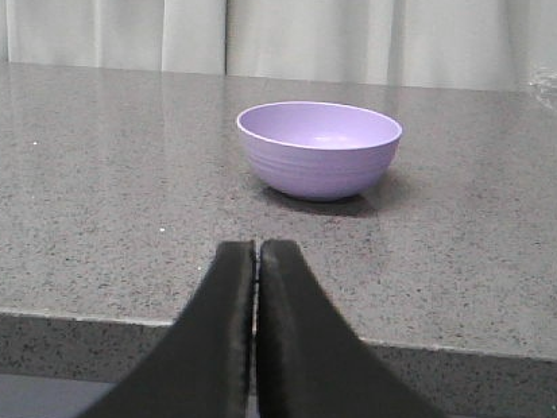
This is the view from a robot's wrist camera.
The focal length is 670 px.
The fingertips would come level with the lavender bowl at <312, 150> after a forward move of 34.1 centimeters.
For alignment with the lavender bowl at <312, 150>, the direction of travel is right.
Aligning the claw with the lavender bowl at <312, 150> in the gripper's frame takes 4.1 centimeters right and 12.0 centimeters down.
